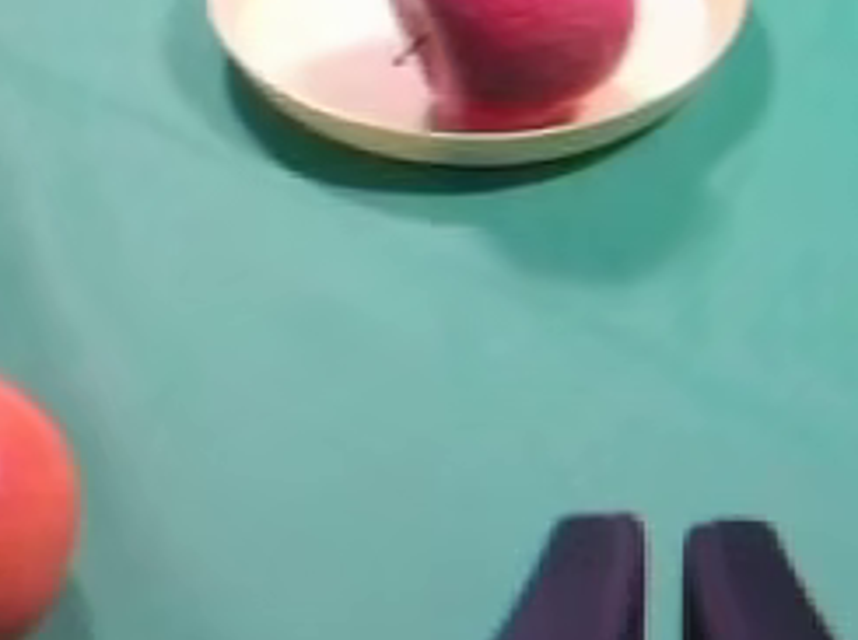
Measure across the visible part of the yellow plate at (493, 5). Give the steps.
Actual span ≈ 18.5 cm
Edges: (208, 5), (747, 5)
Apparent span = 747 - 208 = 539 px
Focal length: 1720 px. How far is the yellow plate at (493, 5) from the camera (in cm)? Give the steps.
Distance from the camera = focal length · actual span / apparent span = 1720 · 18.5 / 539 = 59.0 cm
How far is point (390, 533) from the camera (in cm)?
44.1
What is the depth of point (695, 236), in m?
0.535
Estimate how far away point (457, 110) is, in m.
0.554
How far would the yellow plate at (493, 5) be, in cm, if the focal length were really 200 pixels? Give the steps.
Distance from the camera = focal length · actual span / apparent span = 200 · 18.5 / 539 = 6.9 cm
